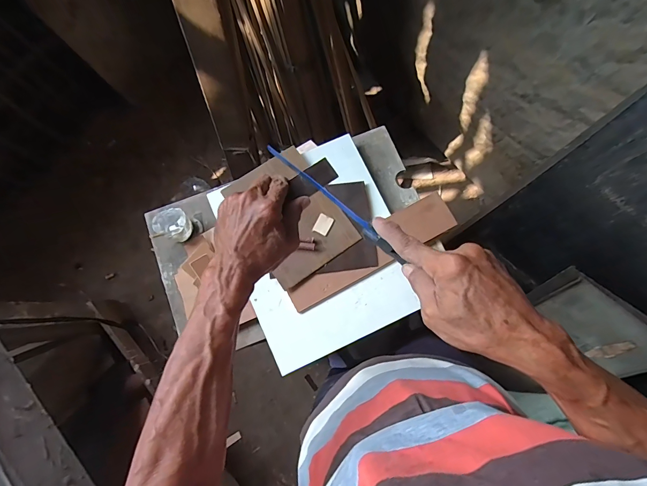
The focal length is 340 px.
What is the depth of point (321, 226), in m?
0.70
